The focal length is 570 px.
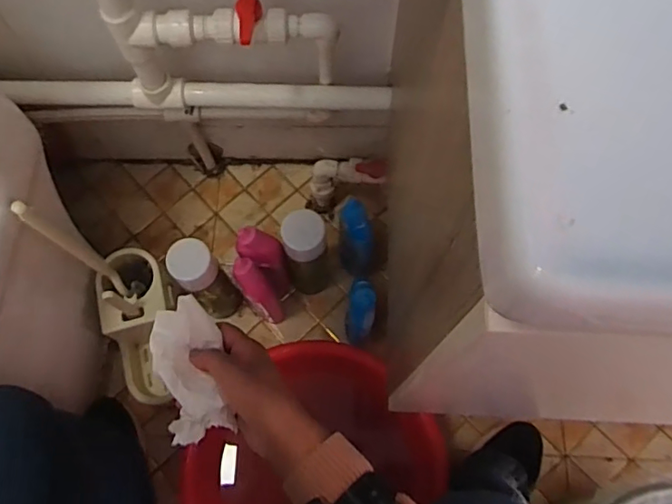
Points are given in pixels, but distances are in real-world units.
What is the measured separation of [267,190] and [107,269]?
0.34 m

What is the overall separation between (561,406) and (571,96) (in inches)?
22.82

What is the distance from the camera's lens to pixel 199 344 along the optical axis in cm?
49.5

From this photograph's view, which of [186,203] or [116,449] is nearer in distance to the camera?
[116,449]

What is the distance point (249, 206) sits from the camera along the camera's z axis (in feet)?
3.44

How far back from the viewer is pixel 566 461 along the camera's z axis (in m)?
0.90

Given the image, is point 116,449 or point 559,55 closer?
point 559,55

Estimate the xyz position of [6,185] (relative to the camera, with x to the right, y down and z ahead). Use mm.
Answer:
(-384, -78, 642)

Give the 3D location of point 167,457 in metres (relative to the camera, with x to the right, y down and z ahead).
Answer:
(-0.275, 0.334, 0.908)

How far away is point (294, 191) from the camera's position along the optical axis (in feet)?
3.48

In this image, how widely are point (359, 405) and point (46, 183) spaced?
56.5 cm

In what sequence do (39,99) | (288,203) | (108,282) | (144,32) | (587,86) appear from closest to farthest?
(587,86), (144,32), (39,99), (108,282), (288,203)

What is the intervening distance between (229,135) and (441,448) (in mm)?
647

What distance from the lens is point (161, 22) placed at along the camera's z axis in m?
0.64

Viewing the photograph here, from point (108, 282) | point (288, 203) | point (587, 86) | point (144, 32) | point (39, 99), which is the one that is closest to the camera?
point (587, 86)

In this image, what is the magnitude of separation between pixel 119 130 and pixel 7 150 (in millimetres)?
411

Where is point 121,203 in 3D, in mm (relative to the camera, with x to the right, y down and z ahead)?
(-403, -91, 1043)

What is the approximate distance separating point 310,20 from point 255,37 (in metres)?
0.07

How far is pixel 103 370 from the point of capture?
953 mm

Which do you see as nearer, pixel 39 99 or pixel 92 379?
pixel 39 99

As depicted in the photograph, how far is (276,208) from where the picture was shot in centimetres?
104.9

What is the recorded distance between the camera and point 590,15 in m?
0.56

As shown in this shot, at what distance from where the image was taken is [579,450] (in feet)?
2.98
